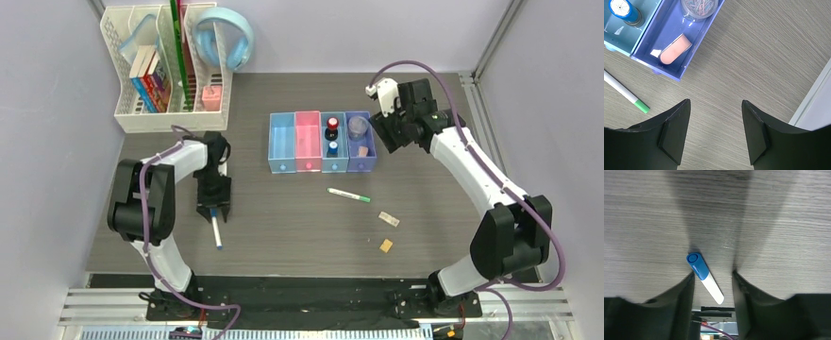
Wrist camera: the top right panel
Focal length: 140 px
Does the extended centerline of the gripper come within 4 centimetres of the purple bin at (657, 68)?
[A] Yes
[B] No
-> B
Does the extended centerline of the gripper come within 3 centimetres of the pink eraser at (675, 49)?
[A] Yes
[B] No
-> B
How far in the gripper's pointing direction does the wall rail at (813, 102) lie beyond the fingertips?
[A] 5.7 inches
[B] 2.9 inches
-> A
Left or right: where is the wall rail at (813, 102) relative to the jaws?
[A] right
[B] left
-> A
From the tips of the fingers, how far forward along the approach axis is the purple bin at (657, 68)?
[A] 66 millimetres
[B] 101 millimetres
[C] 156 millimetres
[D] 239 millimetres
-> A
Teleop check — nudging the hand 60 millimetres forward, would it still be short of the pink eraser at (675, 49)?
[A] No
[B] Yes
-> B
